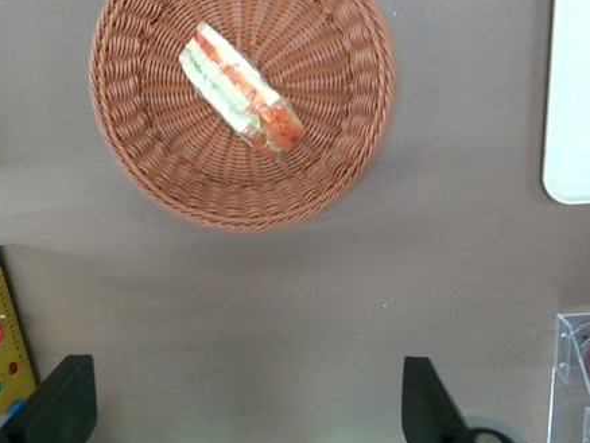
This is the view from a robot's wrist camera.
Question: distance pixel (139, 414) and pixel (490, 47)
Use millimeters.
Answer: ~605 mm

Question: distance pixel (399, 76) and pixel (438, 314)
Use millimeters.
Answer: ~283 mm

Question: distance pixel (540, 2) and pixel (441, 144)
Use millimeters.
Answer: ~171 mm

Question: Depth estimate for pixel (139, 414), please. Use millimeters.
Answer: ~681 mm

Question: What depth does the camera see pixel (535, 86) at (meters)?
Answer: ~0.540 m

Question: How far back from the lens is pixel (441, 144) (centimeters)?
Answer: ~56.1 cm

